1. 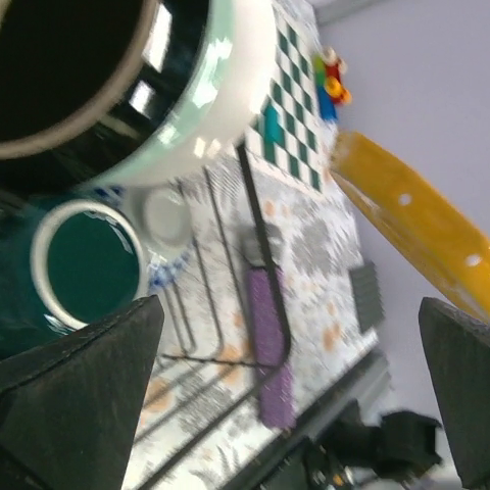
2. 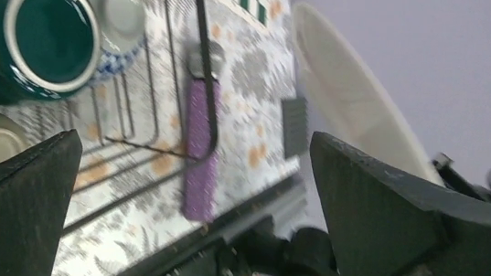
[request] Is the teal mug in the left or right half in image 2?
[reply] Left.
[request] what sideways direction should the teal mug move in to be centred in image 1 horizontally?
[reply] Right.
